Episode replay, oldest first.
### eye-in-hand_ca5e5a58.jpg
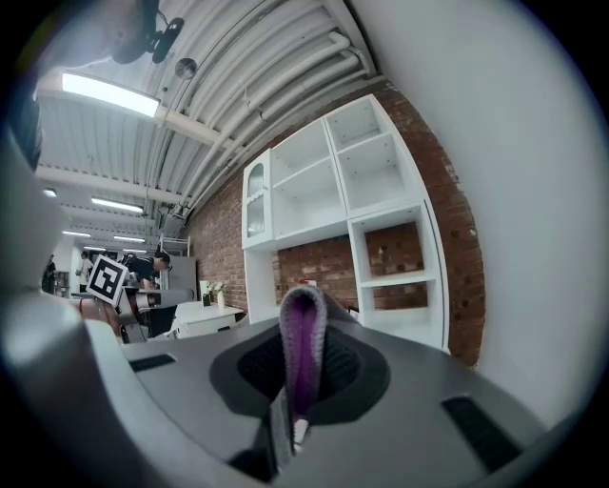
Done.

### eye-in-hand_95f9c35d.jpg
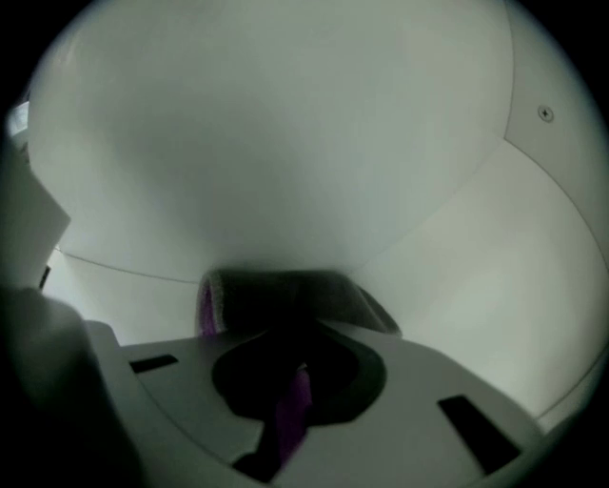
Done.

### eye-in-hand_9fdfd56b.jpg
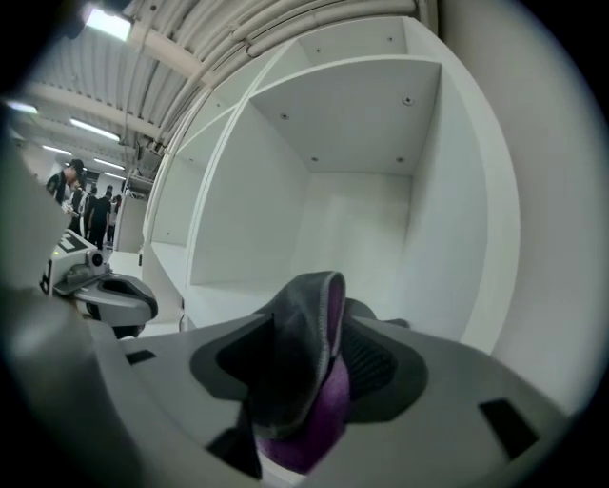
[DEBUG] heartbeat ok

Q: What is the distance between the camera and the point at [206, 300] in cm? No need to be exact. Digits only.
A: 14
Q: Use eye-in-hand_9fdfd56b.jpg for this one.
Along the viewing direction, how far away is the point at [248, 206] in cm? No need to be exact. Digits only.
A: 22
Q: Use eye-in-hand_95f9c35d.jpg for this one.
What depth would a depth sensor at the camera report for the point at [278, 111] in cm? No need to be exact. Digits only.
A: 5
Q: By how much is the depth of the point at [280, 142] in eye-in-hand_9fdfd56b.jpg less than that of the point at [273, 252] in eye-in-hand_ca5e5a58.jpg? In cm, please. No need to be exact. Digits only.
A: 95
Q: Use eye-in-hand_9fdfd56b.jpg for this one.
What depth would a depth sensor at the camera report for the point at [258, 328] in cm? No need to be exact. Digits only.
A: 7
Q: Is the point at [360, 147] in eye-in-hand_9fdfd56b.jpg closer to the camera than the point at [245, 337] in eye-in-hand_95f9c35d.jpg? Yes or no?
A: No
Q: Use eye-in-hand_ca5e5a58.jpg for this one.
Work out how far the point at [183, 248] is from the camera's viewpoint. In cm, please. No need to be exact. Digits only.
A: 285
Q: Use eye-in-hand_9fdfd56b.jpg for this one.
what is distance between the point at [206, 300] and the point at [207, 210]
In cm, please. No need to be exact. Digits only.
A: 11
